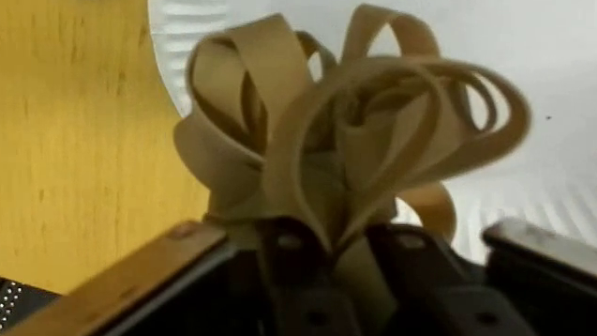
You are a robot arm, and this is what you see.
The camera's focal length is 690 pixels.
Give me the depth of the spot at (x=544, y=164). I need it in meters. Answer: 0.294 m
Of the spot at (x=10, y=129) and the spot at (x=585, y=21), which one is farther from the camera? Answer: the spot at (x=10, y=129)
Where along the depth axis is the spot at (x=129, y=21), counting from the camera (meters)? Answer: 0.285 m
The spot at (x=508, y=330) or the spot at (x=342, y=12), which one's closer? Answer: the spot at (x=508, y=330)
